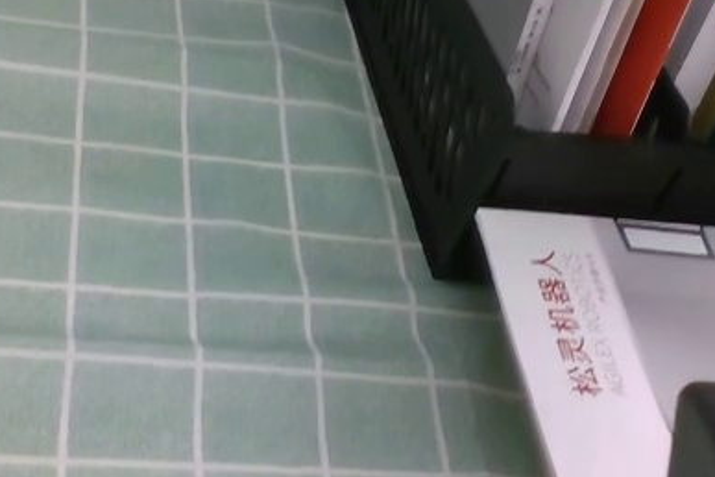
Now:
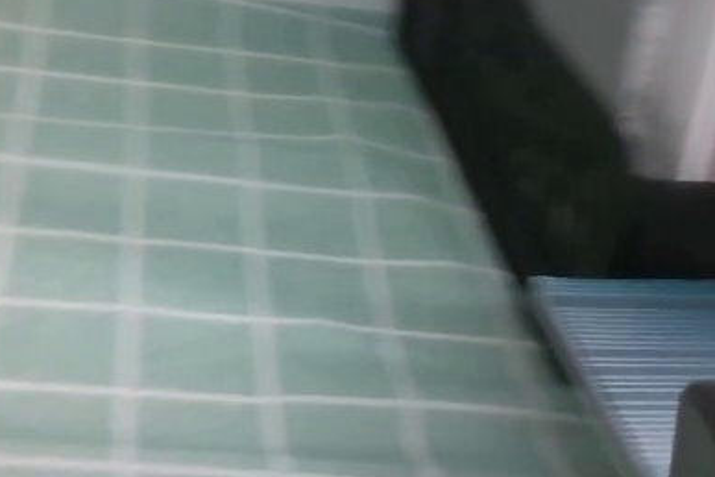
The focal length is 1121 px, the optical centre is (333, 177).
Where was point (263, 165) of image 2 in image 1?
[198, 69]
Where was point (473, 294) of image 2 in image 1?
[370, 199]
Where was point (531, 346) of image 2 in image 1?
[414, 247]
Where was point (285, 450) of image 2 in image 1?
[205, 340]
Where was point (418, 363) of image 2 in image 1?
[321, 262]
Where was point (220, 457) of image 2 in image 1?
[150, 345]
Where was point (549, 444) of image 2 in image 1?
[425, 337]
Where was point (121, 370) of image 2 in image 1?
[67, 267]
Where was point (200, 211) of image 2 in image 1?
[139, 115]
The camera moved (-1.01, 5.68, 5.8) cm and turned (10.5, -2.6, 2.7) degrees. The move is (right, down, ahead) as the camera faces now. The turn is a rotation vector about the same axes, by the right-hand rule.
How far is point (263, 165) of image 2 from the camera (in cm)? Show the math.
Same point in image 1: (198, 69)
Lens distortion: small
Corrected for the turn = (198, 69) rotated by (-10.5, 2.6, -2.7) degrees = (249, 280)
Disparity in y = 280 − 165 = 115 px
Pixels from centre = 280 − 177 = 103 px
Depth = (focal length × move down − pixels from centre × move ahead) ÷ disparity = (1121 × 5.68 − 103 × 5.8) ÷ 115 = (6367.28 − 597.4) ÷ 115 = 5769.88 ÷ 115 = 50.2 cm
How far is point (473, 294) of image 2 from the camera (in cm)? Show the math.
Same point in image 1: (370, 199)
Lens distortion: small
Corrected for the turn = (370, 199) rotated by (-10.5, 2.6, -2.7) degrees = (428, 405)
Disparity in y = 405 − 294 = 111 px
Pixels from centre = 405 − 177 = 228 px
Depth = (focal length × move down − pixels from centre × move ahead) ÷ disparity = (1121 × 5.68 − 228 × 5.8) ÷ 111 = (6367.28 − 1322.4) ÷ 111 = 5044.88 ÷ 111 = 45.4 cm
